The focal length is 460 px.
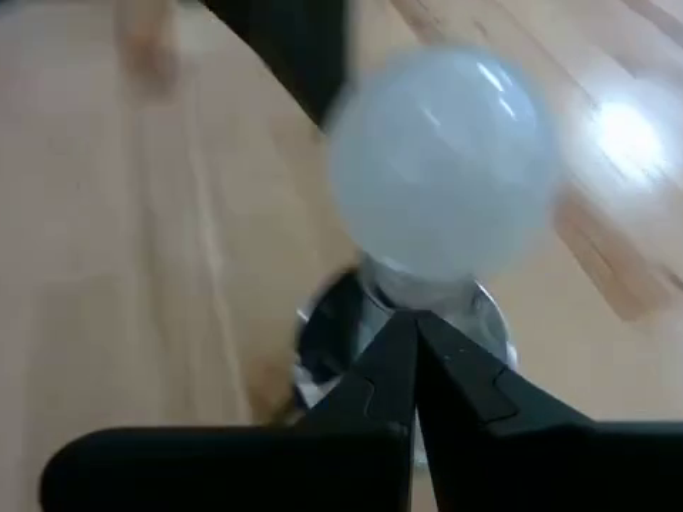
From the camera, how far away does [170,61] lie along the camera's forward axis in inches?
14.31

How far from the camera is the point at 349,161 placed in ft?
0.361

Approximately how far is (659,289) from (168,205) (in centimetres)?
27.7

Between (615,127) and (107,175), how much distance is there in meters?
0.333

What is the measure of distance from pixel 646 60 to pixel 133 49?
404mm

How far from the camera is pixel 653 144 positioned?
28.7 cm

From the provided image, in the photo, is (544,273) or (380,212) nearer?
(380,212)

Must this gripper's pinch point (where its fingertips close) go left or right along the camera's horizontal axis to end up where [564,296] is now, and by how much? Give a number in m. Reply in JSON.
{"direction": "right", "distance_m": 0.094}

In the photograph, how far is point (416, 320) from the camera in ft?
0.324

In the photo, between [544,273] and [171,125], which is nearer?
[544,273]

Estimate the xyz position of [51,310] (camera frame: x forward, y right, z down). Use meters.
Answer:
(0.244, -0.144, 0.027)

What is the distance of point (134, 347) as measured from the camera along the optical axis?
9.06 inches

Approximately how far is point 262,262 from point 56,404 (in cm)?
11.2

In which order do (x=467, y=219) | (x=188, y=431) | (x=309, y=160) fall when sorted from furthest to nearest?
(x=309, y=160) > (x=467, y=219) > (x=188, y=431)

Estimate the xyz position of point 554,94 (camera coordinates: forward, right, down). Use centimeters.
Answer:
(32.0, 15.4, -11.7)

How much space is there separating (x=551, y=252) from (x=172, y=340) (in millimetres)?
201

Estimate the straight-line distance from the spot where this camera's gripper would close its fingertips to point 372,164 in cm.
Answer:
4.2

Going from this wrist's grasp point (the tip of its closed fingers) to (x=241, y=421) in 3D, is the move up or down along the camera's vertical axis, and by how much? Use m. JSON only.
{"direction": "down", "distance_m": 0.054}

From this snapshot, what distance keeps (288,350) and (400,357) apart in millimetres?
151

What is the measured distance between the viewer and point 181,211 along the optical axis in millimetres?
277

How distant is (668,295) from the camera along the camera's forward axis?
225 millimetres

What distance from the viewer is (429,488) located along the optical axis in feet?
0.605

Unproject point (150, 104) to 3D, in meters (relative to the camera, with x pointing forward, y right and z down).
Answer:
(0.335, -0.133, -0.106)

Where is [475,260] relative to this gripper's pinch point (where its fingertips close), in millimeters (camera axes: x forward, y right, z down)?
(2, 12, -17)

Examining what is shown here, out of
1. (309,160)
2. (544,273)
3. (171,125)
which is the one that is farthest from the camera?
(171,125)

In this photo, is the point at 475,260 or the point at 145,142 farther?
the point at 145,142

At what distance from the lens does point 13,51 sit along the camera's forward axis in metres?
0.377
